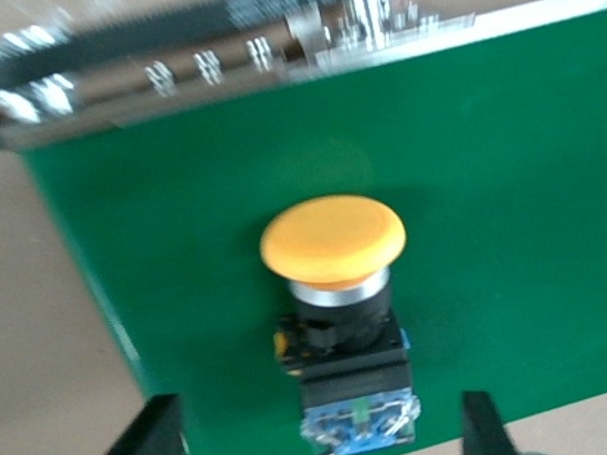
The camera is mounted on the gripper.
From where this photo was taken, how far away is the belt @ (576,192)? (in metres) About 0.177 metres
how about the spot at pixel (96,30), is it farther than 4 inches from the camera Yes
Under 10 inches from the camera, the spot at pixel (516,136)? Yes
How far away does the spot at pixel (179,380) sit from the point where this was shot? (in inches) About 7.8 inches
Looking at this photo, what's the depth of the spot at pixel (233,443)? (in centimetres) About 21.1 centimetres
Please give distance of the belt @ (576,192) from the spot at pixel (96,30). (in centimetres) About 15.2 centimetres
